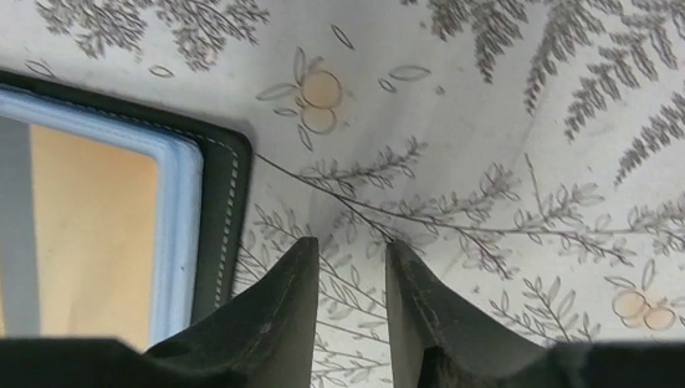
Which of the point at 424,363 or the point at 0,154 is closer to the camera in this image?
the point at 424,363

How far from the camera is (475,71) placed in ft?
0.41

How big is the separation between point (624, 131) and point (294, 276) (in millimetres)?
86

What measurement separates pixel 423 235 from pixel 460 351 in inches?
2.92

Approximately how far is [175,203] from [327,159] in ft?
0.14

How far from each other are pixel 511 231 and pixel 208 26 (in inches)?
3.71

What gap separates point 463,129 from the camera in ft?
0.44

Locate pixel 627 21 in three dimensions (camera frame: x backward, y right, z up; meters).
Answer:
(-0.117, 0.064, 0.038)

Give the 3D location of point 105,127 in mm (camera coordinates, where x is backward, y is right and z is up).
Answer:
(-135, -59, 17)

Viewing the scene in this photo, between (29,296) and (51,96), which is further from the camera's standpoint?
(29,296)

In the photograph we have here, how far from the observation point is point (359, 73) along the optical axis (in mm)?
130

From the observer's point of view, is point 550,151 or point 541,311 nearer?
point 550,151

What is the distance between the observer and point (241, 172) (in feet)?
0.46

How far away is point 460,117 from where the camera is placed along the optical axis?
0.13 m

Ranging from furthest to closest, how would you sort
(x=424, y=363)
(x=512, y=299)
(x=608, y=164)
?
(x=512, y=299)
(x=608, y=164)
(x=424, y=363)

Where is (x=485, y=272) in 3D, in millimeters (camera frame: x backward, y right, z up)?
(-152, 41, -22)

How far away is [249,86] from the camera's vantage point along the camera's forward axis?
13.5cm

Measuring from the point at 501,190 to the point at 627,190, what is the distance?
32 mm

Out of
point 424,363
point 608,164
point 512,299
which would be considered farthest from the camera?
point 512,299

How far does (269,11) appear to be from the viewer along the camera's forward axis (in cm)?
12.6

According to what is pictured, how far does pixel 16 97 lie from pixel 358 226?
0.09 meters

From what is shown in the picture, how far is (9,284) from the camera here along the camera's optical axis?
0.534 feet

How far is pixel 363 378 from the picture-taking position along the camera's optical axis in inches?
6.91
